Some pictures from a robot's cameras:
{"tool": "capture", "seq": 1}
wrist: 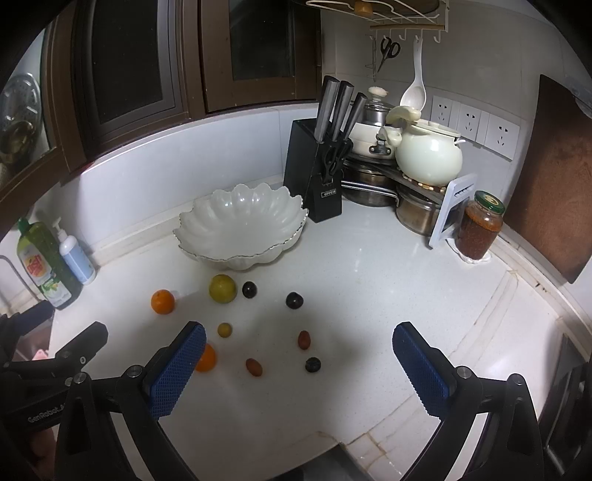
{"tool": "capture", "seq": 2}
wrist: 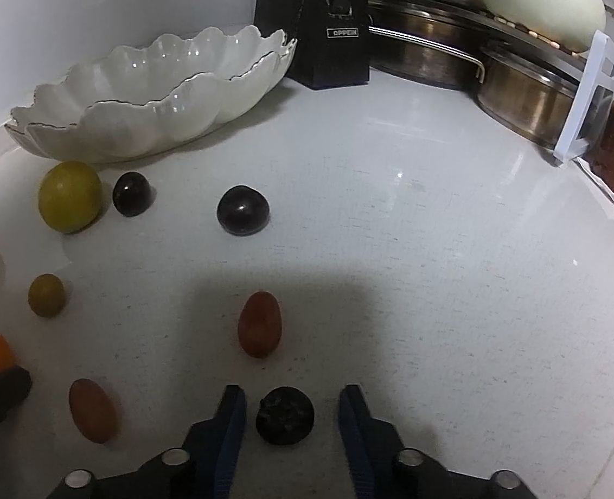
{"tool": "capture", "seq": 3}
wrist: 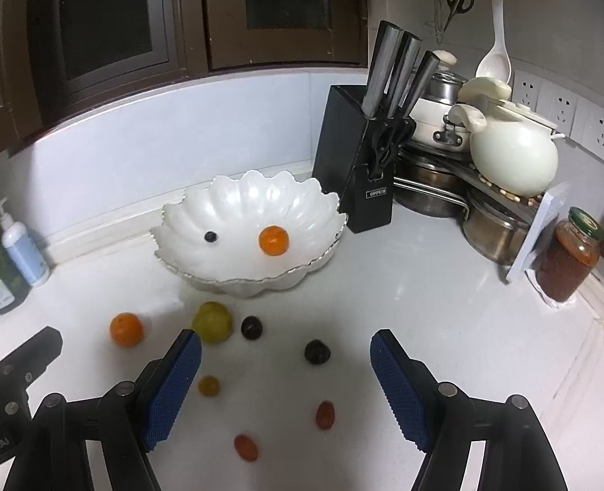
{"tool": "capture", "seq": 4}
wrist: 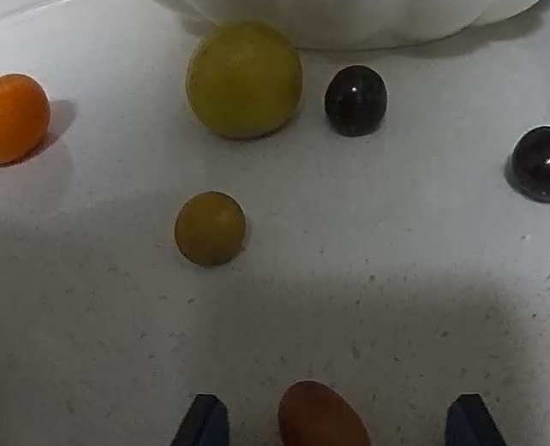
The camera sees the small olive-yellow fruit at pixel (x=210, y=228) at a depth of 16.0 centimeters.
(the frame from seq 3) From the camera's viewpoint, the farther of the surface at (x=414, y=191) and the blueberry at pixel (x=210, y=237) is the surface at (x=414, y=191).
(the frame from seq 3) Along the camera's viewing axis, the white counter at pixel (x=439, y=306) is 34.2 centimeters out.
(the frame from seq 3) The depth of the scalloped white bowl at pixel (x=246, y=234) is 45.3 centimeters.
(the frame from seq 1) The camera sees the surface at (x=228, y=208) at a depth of 54.8 centimeters.
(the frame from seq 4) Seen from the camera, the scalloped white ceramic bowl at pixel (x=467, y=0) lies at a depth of 21.0 centimeters.
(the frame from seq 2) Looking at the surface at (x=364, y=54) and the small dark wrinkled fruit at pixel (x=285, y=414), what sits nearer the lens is the small dark wrinkled fruit at pixel (x=285, y=414).
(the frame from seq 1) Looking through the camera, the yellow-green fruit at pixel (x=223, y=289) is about 35.5 centimeters away.
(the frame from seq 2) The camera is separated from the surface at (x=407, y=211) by 20.6 centimeters.
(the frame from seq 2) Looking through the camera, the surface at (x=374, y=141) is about 26.9 centimeters away.
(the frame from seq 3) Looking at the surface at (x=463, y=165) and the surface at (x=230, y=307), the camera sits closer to the surface at (x=230, y=307).
